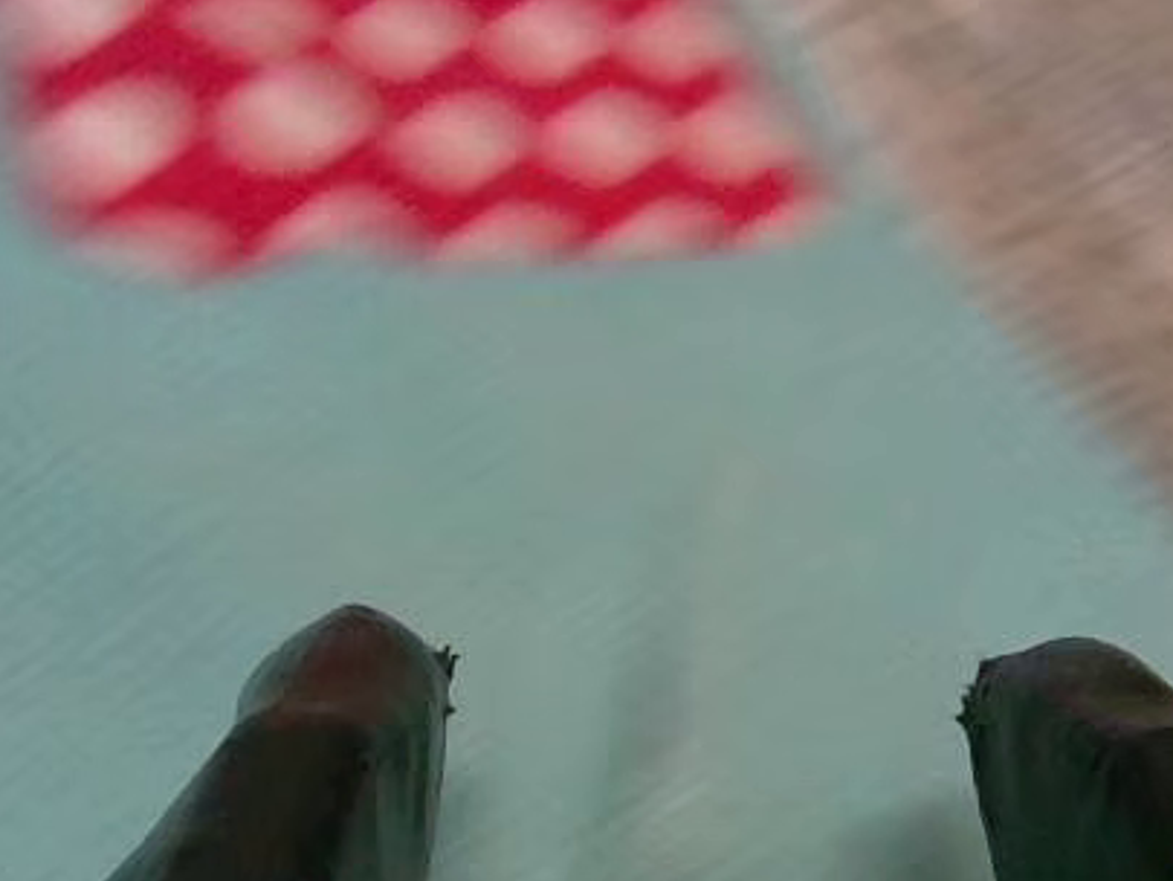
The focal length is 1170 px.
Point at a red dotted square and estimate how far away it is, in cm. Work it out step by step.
Location: (380, 79)
Edge pixels: (13, 107), (763, 107)
Size in the image = 763 - 13 = 750 px
True size ≈ 11.8 cm
Depth = focal length * true size / size in the image = 1170 * 11.8 / 750 = 18.4 cm
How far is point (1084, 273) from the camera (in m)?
0.21
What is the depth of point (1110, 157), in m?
0.24
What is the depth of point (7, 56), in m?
0.15
